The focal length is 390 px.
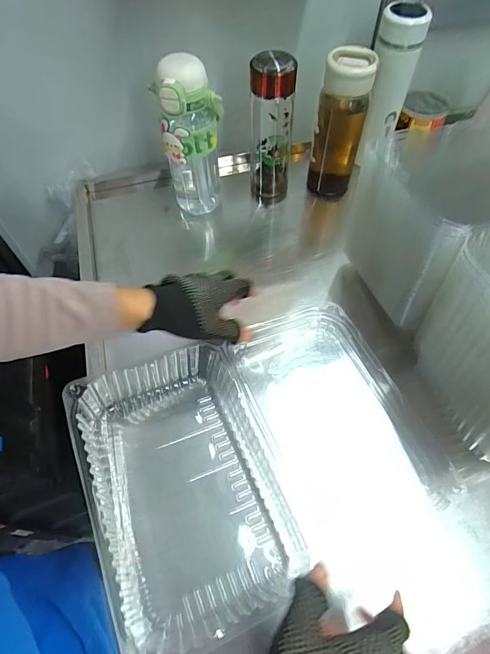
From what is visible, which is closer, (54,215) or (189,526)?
(189,526)

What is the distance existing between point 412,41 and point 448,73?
0.25 m

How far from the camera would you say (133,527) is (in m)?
0.41

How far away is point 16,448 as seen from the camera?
61.0 centimetres

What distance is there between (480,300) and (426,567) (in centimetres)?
27.3

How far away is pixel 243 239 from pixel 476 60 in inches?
21.10

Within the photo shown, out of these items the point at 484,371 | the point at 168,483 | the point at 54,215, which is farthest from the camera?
the point at 54,215

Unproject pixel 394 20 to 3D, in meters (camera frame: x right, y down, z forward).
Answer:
(0.188, -0.384, 0.493)

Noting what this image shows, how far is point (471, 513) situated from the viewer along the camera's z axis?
414 millimetres

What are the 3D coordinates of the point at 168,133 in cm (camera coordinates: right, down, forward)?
(-10.2, -26.0, 52.8)

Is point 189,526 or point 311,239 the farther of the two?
point 311,239

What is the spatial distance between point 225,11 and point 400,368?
523 millimetres

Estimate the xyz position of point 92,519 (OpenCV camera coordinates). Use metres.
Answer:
(-0.135, 0.170, 0.348)

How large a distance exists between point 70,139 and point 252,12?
1.144 ft

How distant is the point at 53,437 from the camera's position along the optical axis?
695 mm

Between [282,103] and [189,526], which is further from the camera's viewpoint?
[282,103]

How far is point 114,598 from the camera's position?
32.0 cm

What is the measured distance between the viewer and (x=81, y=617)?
31.0 centimetres

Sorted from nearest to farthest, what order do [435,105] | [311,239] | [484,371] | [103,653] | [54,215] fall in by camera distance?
[103,653], [484,371], [435,105], [54,215], [311,239]

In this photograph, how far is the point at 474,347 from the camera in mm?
377

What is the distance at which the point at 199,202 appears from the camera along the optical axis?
2.111 ft

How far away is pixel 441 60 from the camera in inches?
26.76

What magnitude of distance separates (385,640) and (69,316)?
0.36 meters
